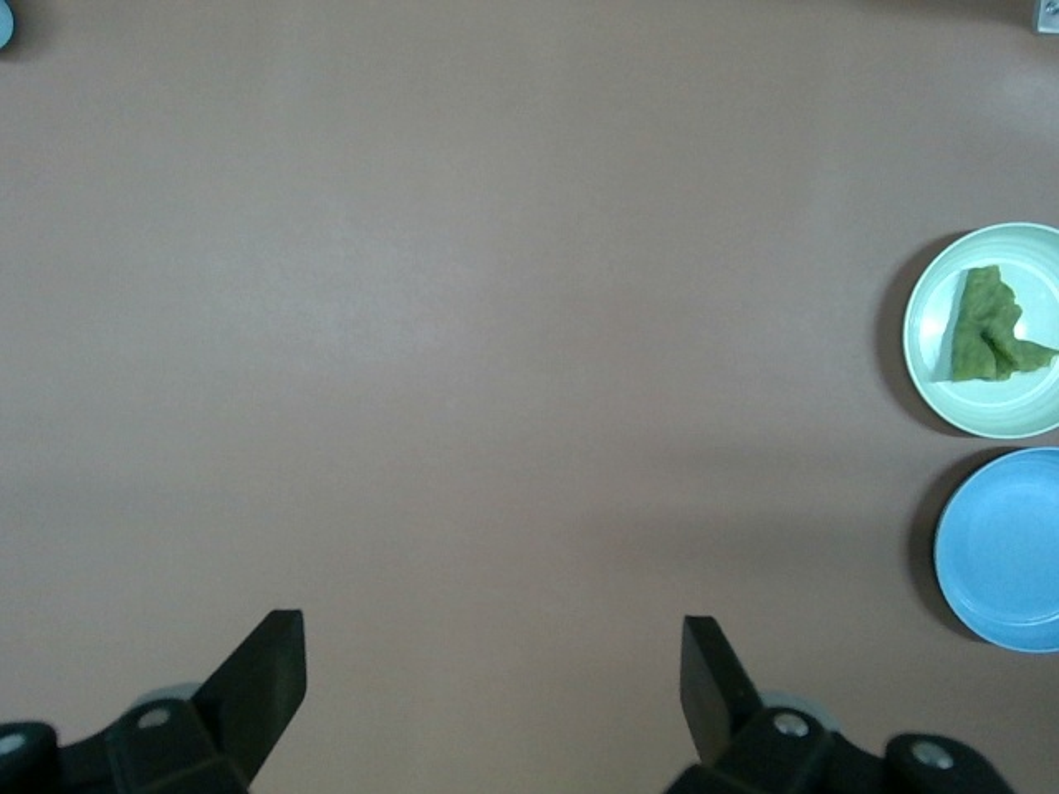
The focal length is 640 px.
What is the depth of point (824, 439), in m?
0.619
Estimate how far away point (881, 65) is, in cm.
59.6
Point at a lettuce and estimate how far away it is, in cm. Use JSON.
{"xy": [991, 328], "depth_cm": 59.8}
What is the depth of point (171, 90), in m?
0.602
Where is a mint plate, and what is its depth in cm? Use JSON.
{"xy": [993, 412], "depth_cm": 61.1}
